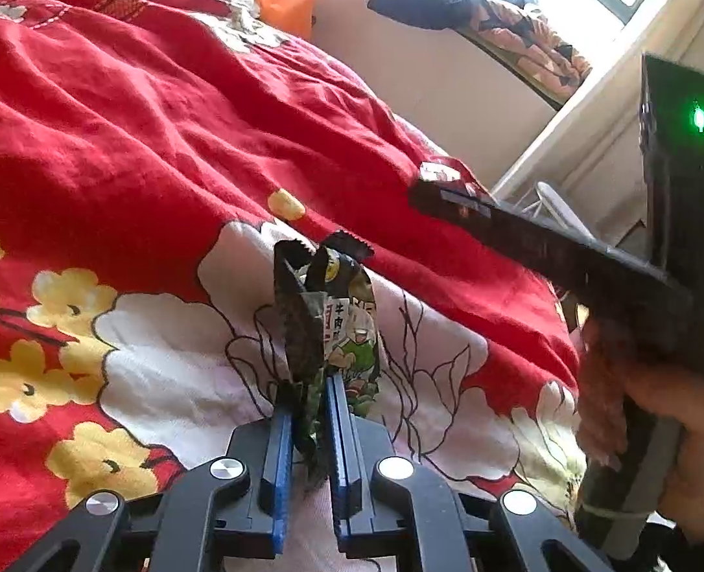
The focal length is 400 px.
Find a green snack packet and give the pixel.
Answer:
[347, 317]

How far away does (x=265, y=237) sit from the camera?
0.136 metres

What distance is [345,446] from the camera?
0.084 meters

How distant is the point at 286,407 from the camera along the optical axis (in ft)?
0.336

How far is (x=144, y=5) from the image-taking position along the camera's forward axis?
0.273 meters

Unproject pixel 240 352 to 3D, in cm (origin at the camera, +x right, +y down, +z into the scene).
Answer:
(-3.7, 2.2, 13.0)

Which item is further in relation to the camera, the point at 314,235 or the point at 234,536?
the point at 314,235

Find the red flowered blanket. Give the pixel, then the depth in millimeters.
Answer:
(58,100), 136 millimeters

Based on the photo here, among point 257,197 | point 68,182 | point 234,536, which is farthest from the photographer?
point 257,197

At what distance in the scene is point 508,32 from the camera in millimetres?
1191

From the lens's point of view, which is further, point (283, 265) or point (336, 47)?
point (336, 47)

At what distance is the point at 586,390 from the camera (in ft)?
0.490

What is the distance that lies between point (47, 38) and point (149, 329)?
256 mm

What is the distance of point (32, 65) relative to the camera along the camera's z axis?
0.140 m

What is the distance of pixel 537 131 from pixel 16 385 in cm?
162.7

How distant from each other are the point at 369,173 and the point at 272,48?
245mm

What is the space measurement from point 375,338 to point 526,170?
1.297 m

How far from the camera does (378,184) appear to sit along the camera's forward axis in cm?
24.0

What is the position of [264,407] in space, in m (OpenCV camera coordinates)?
(-0.028, 0.039, 0.122)
